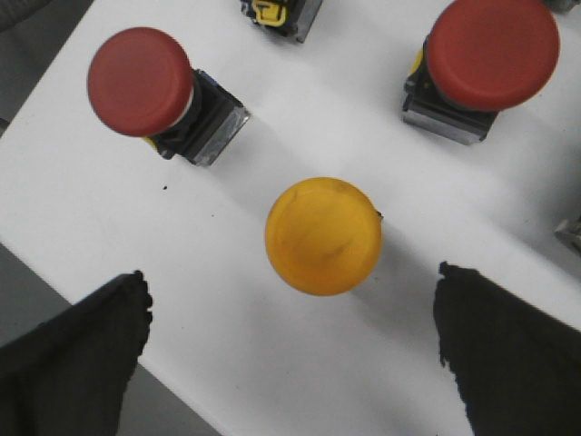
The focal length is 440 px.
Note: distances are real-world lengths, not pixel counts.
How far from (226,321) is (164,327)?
0.032m

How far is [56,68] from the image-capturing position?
0.794 feet

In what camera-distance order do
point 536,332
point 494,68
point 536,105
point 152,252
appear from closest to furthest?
point 536,332
point 494,68
point 536,105
point 152,252

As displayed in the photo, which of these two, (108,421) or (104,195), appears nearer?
(108,421)

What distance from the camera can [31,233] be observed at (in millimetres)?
240

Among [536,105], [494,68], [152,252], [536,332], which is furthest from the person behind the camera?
[152,252]

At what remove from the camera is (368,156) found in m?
0.213

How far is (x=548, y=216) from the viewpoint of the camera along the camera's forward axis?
199 mm

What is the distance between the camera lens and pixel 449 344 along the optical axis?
0.345 ft

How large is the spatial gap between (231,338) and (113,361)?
5.31 inches

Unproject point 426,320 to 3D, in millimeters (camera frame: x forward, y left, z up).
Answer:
(205, -62, -56)

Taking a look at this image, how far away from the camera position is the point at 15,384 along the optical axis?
0.061m

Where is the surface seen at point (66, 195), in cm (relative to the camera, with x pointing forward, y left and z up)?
(23.7, 11.9, 0.1)

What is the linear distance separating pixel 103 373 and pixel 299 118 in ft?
0.518

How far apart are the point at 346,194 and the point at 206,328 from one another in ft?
0.392

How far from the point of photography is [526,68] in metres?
0.134

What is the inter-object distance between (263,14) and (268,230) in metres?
0.097

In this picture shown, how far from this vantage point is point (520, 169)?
20.2cm

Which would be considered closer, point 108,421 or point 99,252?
point 108,421

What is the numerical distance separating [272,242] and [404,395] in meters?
0.112

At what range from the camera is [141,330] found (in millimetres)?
104

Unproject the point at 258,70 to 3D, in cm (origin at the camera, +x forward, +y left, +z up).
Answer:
(22.4, 1.7, 6.4)

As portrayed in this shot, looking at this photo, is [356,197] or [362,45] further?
[362,45]
